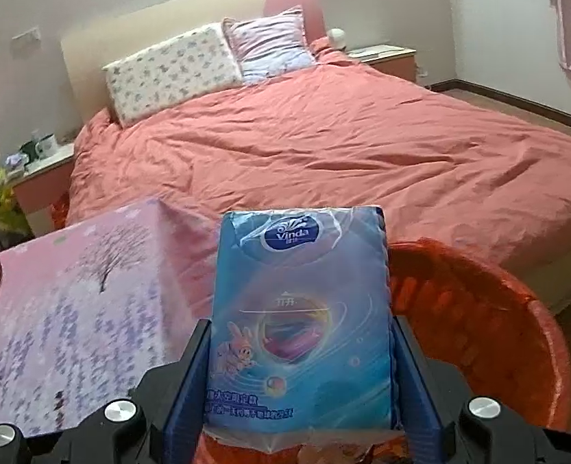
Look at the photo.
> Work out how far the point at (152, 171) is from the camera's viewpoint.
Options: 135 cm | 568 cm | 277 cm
135 cm
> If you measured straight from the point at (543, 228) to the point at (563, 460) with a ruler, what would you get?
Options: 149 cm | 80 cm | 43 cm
80 cm
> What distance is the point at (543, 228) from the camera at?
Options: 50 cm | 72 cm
72 cm
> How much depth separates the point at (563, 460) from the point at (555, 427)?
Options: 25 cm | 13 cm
13 cm
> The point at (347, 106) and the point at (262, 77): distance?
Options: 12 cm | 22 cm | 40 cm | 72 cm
72 cm
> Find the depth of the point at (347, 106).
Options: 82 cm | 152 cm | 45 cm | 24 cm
152 cm
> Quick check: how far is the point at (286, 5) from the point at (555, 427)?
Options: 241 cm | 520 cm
241 cm
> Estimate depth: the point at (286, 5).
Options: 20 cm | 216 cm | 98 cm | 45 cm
216 cm
